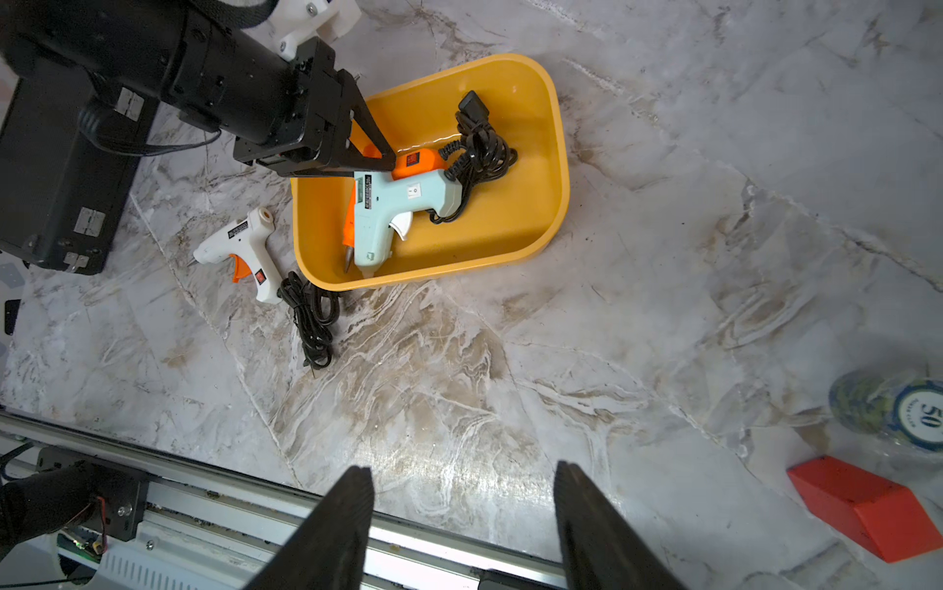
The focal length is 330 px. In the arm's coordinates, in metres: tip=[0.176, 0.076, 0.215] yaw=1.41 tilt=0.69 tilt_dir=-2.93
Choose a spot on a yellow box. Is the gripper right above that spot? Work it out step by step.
Yellow box: pixel (509, 222)
Spot straight below the gripper: (534, 397)
Offset right in the image ≈ -0.019 m
Offset up in the image ≈ 0.149 m
Image right, in the arm's axes = (cos(yaw), sin(yaw)) = (cos(1.41), sin(1.41)) = (0.160, 0.987)
Image up, in the arm's axes = (-sin(yaw), cos(yaw)) = (-0.987, 0.160)
Move = offset right × image right + offset up × image up = -0.019 × (0.160, 0.987) + 0.149 × (-0.987, 0.160) = (-0.150, 0.005) m
New position = tip + move = (0.176, 0.076) + (-0.150, 0.005) = (0.026, 0.081) m
Distance to move = √((-0.150)² + 0.005²) = 0.150 m
Lined up (within 0.02 m)? 0.150 ≥ 0.02, so no
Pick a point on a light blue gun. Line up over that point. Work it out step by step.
Light blue gun: pixel (388, 199)
Spot straight below the gripper: (534, 397)
Offset right in the image ≈ -0.119 m
Offset up in the image ≈ 0.161 m
Image right, in the arm's axes = (cos(yaw), sin(yaw)) = (cos(1.41), sin(1.41)) = (0.160, 0.987)
Image up, in the arm's axes = (-sin(yaw), cos(yaw)) = (-0.987, 0.160)
Move = offset right × image right + offset up × image up = -0.119 × (0.160, 0.987) + 0.161 × (-0.987, 0.160) = (-0.178, -0.092) m
New position = tip + move = (0.176, 0.076) + (-0.178, -0.092) = (-0.002, -0.016) m
Distance to move = √((-0.178)² + (-0.092)²) = 0.200 m
Lined up before the move (within 0.02 m)? 0.200 ≥ 0.02, so no
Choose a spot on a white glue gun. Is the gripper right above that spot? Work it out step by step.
White glue gun: pixel (240, 238)
Spot straight below the gripper: (534, 397)
Offset right in the image ≈ -0.325 m
Offset up in the image ≈ 0.154 m
Image right, in the arm's axes = (cos(yaw), sin(yaw)) = (cos(1.41), sin(1.41)) = (0.160, 0.987)
Image up, in the arm's axes = (-sin(yaw), cos(yaw)) = (-0.987, 0.160)
Move = offset right × image right + offset up × image up = -0.325 × (0.160, 0.987) + 0.154 × (-0.987, 0.160) = (-0.204, -0.296) m
New position = tip + move = (0.176, 0.076) + (-0.204, -0.296) = (-0.028, -0.220) m
Distance to move = √((-0.204)² + (-0.296)²) = 0.359 m
Lined up (within 0.02 m)? 0.359 ≥ 0.02, so no
